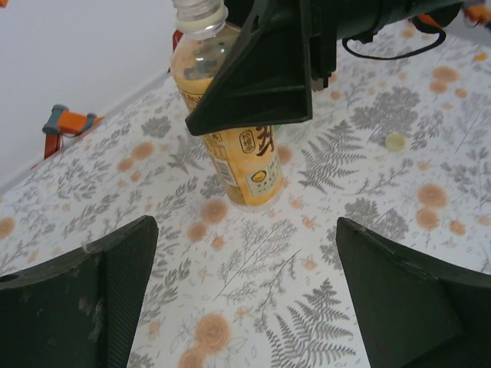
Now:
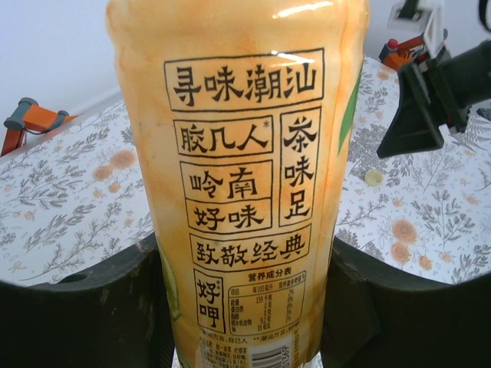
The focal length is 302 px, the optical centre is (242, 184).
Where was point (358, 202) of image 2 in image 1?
[378, 169]
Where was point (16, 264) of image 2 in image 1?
[56, 249]
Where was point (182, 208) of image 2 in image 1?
moved
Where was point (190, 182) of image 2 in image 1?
moved
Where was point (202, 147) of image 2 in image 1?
moved
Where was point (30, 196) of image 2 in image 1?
[66, 191]
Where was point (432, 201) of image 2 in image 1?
[466, 160]
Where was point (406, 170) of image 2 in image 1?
[435, 131]
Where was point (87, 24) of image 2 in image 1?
[100, 30]
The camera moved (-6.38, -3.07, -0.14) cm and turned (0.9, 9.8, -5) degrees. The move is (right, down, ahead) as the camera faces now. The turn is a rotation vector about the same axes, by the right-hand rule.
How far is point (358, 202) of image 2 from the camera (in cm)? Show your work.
In image 1: (378, 169)
Lens distortion: small
With the camera's turn undone = (378, 169) rotated by (-0.9, -9.8, 5) degrees = (320, 184)
Shift in x = 320 - 358 = -38 px
Pixels from centre = 320 - 242 = 78 px
Depth = (focal length * move right - pixels from centre * move ahead) / shift = (302 * (-6.38) - 78 * (-0.14)) / (-38) = (-1926.76 - (-10.92)) / (-38) = -1915.84 / (-38) = 50.4 cm
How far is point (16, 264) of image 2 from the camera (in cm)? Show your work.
In image 1: (56, 249)
Lens distortion: small
With the camera's turn undone = (56, 249) rotated by (-0.9, -9.8, 5) degrees = (-32, 242)
Shift in x = -32 - 16 = -48 px
Pixels from centre = -32 - 242 = -274 px
Depth = (focal length * move right - pixels from centre * move ahead) / shift = (302 * (-6.38) - (-274) * (-0.14)) / (-48) = (-1926.76 - 38.36) / (-48) = -1965.12 / (-48) = 40.9 cm
